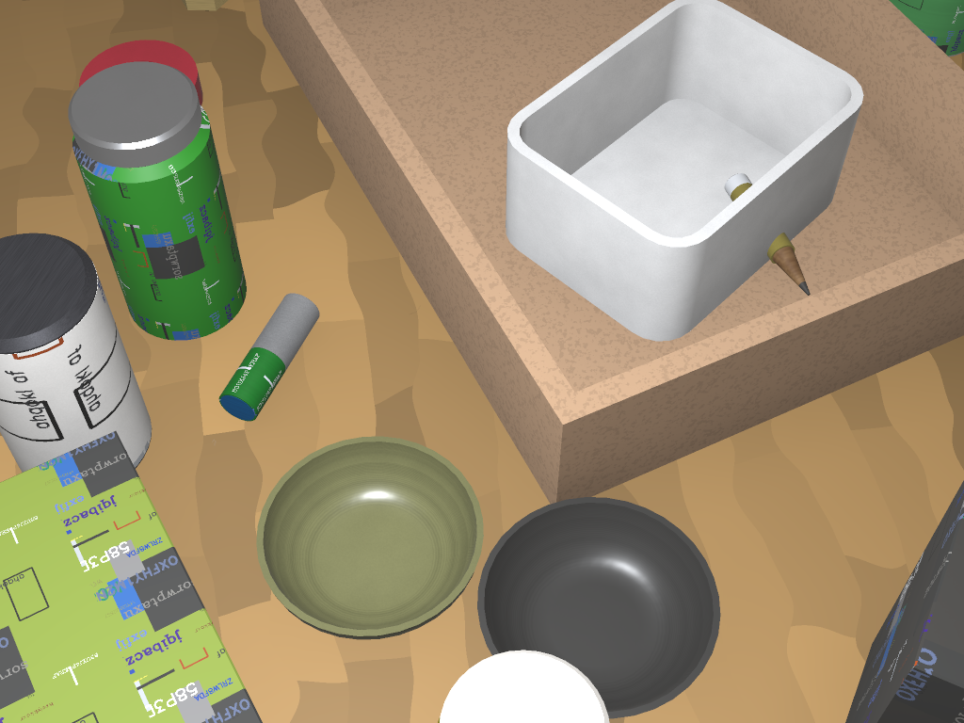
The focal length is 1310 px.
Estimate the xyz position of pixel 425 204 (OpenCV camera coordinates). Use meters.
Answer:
(-0.028, -0.077, 0.642)

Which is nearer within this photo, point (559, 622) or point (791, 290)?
point (559, 622)

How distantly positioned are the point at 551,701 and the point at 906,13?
0.521 meters

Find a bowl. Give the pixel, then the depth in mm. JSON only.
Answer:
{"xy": [370, 538], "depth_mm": 612}

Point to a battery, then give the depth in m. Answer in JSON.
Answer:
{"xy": [269, 357], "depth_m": 0.655}

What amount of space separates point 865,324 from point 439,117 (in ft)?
0.958

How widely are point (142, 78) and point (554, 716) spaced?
340 millimetres

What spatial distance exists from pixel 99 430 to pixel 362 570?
0.136m

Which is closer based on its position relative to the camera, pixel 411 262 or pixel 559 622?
pixel 559 622

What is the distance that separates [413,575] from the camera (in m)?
0.600

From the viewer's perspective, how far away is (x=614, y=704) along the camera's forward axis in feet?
1.815

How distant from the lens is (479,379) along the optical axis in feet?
2.180

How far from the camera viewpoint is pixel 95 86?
595mm

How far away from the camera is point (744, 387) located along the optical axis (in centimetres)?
61.6

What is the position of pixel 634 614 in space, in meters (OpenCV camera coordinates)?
(0.069, 0.114, 0.588)

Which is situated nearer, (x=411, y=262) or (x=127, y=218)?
(x=127, y=218)

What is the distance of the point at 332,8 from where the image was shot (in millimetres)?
838

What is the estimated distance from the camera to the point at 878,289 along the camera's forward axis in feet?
1.999

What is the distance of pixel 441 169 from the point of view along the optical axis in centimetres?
75.7
